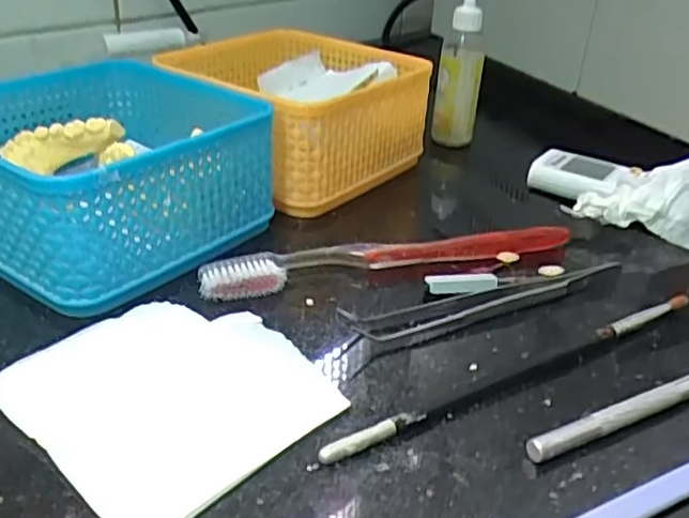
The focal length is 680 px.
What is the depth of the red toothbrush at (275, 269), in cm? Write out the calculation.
Opposite edges: (199, 283), (566, 229)
Actual size parallel to the image plane ≈ 17.9 cm
Size in pixels = √((566 - 199)² + (283 - 229)²) = 371 px
Distance = focal length × actual size / size in pixels = 680 × 17.9 / 371 = 32.8 cm
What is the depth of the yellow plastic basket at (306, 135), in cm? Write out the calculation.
Opposite edges: (153, 61), (432, 63)
Actual size parallel to the image plane ≈ 17.5 cm
Size in pixels = √((432 - 153)² + (63 - 61)²) = 279 px
Distance = focal length × actual size / size in pixels = 680 × 17.5 / 279 = 42.7 cm
